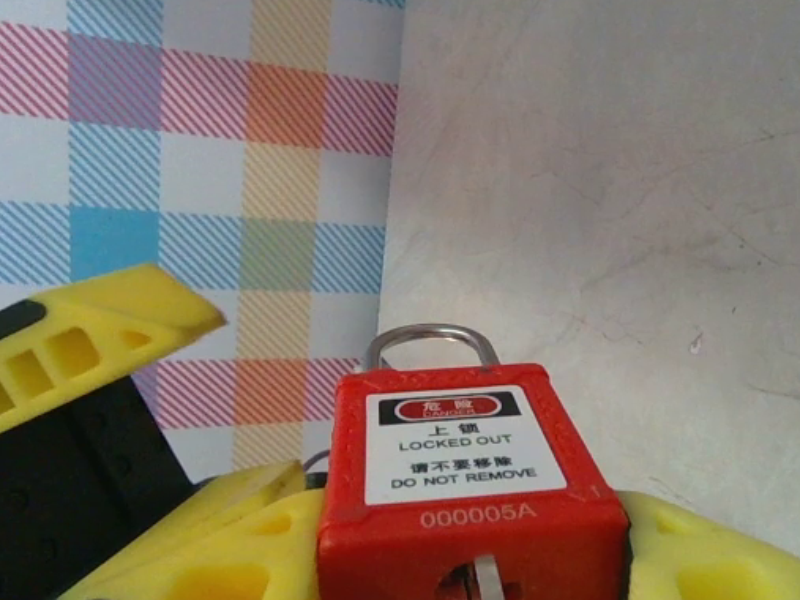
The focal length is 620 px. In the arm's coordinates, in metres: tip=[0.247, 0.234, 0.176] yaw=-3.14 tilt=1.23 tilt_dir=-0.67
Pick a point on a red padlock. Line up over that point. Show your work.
Red padlock: at (467, 468)
Spot straight below the gripper: right of the image
Error right in the image ~ 0.009 m (as if seen from straight overhead; perspective puts the point's pixel left of the landing spot)
Error up in the image ~ 0.011 m
Image right, in the arm's axes = (cos(yaw), sin(yaw)) = (cos(-3.14), sin(-3.14)) = (-1.000, -0.002)
Image up, in the arm's axes = (-sin(yaw), cos(yaw)) = (0.002, -1.000)
Move = error right * image right + error up * image up = 0.009 * (-1.000, -0.002) + 0.011 * (0.002, -1.000) = (-0.009, -0.011) m
Target = tip + move = (0.247, 0.234) + (-0.009, -0.011) = (0.238, 0.223) m
Length of the move = sqrt((-0.009)**2 + (-0.011)**2) = 0.014 m
Lined up already (within 0.02 m)? 0.014 < 0.02, so yes
